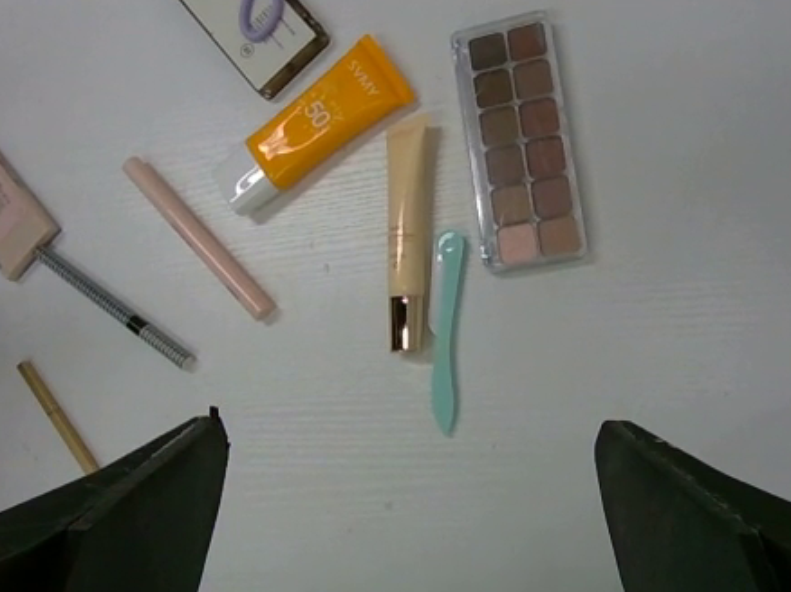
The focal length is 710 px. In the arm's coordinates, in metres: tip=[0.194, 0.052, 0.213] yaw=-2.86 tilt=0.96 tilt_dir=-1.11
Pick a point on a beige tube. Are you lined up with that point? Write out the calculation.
Beige tube: at (407, 138)
Where the gripper would land if it went straight down: (523, 409)
Gap right in the picture ≈ -0.057 m
Gap up in the picture ≈ 0.141 m
Picture right, in the arm's axes = (cos(yaw), sin(yaw)) = (cos(-2.86), sin(-2.86)) = (-0.961, -0.278)
Picture up, in the arm's axes = (-sin(yaw), cos(yaw)) = (0.278, -0.961)
Move = gap right × picture right + gap up × picture up = -0.057 × (-0.961, -0.278) + 0.141 × (0.278, -0.961) = (0.094, -0.120) m
Goal = tip + move = (0.194, 0.052) + (0.094, -0.120) = (0.288, -0.068) m
Length of the move = √(0.094² + (-0.120)²) = 0.152 m
Lined up (within 0.02 m)? 0.152 ≥ 0.02, so no
